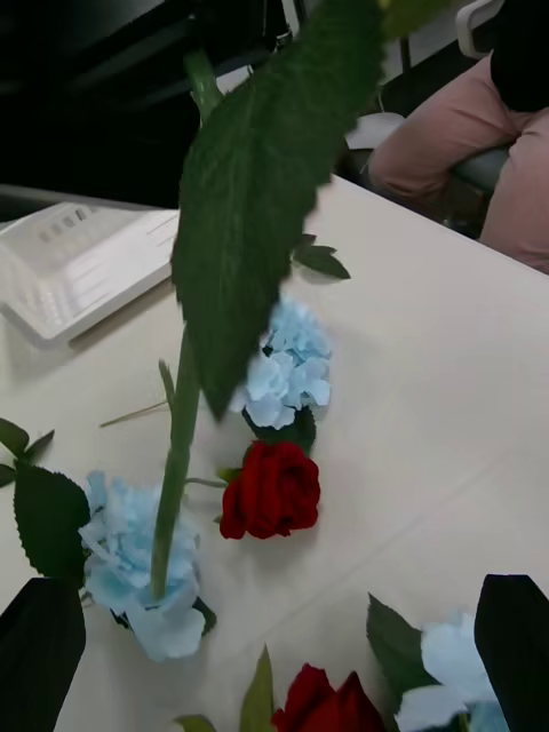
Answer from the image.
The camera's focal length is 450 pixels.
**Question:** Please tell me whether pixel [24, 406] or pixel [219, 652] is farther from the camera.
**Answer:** pixel [24, 406]

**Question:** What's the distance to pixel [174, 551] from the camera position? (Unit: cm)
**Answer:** 35.3

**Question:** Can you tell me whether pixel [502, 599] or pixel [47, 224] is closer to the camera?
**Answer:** pixel [502, 599]

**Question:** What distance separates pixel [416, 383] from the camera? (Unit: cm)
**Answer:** 44.1

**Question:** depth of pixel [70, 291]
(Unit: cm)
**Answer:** 76.9

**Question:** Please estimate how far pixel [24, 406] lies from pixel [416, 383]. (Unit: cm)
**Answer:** 52.3

